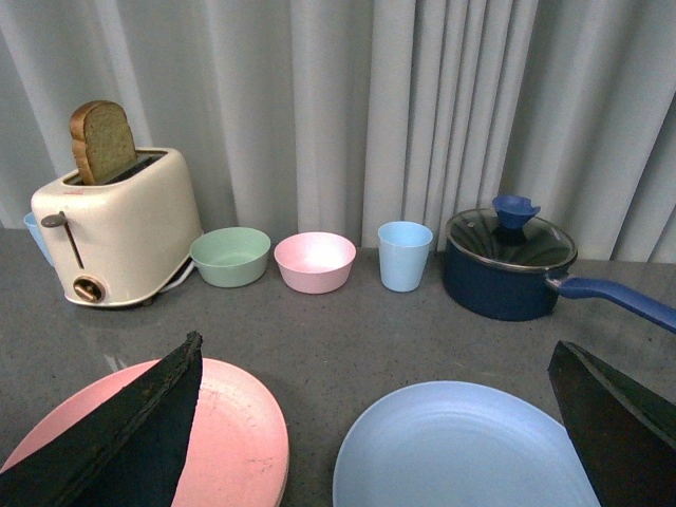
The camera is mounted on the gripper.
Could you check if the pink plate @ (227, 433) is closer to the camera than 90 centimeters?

yes

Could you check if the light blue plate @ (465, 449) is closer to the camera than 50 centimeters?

yes

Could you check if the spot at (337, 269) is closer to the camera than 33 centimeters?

no

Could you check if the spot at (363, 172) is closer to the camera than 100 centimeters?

yes

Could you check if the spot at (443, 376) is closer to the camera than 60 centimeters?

yes

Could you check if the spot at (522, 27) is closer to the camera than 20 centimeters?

no

